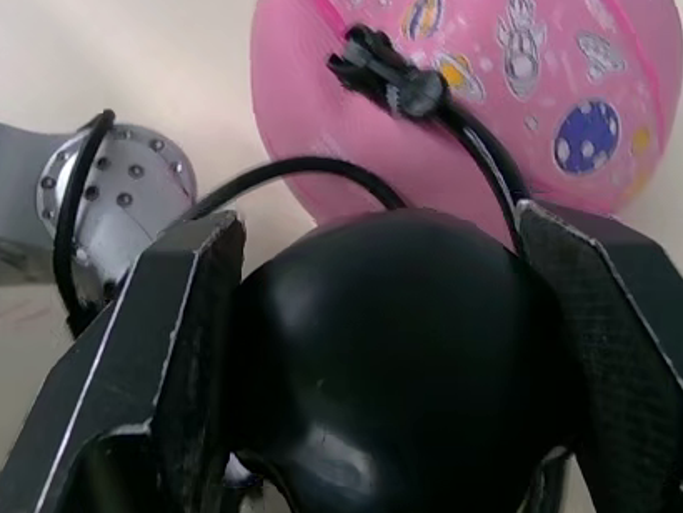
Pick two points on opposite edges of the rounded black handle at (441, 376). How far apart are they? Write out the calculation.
Real span ≈ 4.1 cm
Edges: (230, 392), (572, 367)
Span in the image = sqrt((572 - 230)^2 + (392 - 367)^2) = 343 px
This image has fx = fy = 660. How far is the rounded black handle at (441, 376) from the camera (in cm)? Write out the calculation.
Distance = focal length * real span / span in the image = 660 * 4.1 / 343 = 7.9 cm
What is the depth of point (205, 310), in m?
0.074
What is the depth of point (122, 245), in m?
0.220
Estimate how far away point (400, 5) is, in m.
0.202
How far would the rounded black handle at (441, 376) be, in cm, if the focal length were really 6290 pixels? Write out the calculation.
Distance = focal length * real span / span in the image = 6290 * 4.1 / 343 = 75.2 cm
